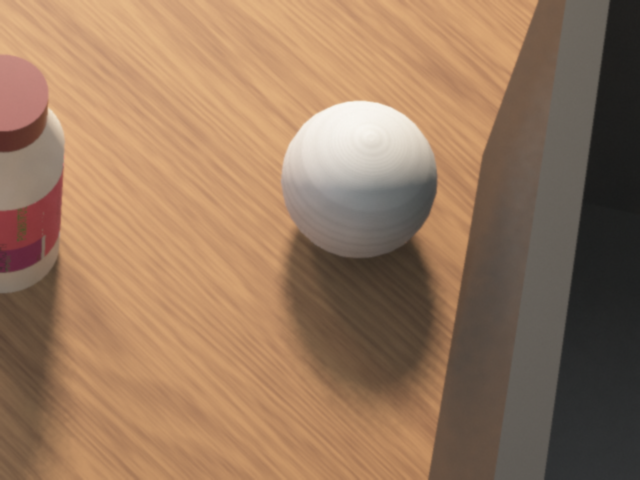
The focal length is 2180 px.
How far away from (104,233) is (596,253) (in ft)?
0.604

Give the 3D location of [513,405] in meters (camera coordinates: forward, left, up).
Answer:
(0.593, -0.053, -0.045)

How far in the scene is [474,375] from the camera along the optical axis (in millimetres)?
689

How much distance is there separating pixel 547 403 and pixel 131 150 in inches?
10.71

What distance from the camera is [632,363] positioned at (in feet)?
2.616

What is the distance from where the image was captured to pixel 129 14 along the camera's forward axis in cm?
85.0

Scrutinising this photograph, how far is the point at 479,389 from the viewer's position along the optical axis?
2.183 feet

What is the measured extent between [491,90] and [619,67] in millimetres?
106

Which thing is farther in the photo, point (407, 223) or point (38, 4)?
point (38, 4)

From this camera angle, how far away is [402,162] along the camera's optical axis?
0.768 m

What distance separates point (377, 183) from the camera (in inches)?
30.07

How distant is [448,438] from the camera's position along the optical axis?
2.384 feet

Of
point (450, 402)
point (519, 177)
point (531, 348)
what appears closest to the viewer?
point (531, 348)

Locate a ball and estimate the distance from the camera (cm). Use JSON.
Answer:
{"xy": [359, 179], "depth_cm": 76.3}

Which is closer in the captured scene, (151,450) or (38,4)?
(151,450)

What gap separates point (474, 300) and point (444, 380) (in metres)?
0.054

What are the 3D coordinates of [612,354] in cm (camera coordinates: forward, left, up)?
(79.8, -10.7, -4.2)

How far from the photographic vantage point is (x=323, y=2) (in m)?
0.865
